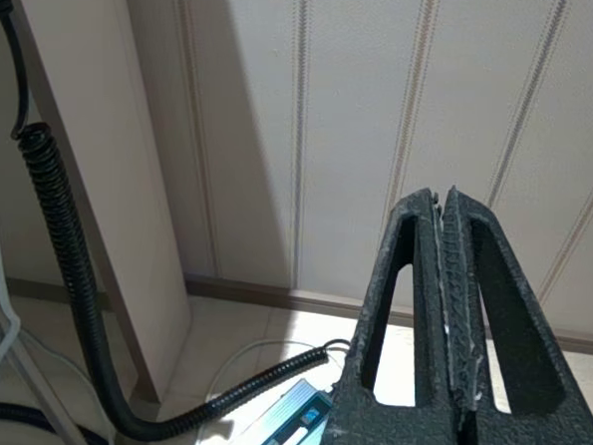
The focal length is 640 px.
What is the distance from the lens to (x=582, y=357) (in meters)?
0.964

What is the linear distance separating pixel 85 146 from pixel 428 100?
1.135ft

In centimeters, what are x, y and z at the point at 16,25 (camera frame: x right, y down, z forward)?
(-19.1, -13.6, 46.9)

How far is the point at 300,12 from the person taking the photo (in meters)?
0.647

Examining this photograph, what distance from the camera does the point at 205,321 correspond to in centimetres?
104.6

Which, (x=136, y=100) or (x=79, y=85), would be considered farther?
(x=136, y=100)

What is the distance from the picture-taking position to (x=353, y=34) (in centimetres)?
64.8

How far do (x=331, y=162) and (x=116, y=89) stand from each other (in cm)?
26.9

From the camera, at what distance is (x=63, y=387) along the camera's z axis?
98.6 centimetres

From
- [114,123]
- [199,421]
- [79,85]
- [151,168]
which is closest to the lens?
[79,85]

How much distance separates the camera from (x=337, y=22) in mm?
644

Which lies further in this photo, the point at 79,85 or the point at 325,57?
the point at 325,57

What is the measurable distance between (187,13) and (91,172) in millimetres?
200

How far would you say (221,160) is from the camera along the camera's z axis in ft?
2.764

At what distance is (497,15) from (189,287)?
0.676 m

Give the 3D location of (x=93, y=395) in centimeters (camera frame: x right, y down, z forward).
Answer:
(-28.9, 24.9, 95.5)

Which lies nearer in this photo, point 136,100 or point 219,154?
point 136,100

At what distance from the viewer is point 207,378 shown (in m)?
0.984

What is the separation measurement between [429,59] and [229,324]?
22.44 inches

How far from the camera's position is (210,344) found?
3.346ft

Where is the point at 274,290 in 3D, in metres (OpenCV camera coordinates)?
(-0.033, 0.111, 1.048)

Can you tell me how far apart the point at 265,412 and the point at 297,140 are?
0.381 m

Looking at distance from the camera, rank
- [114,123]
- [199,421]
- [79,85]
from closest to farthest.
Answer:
[79,85] → [114,123] → [199,421]
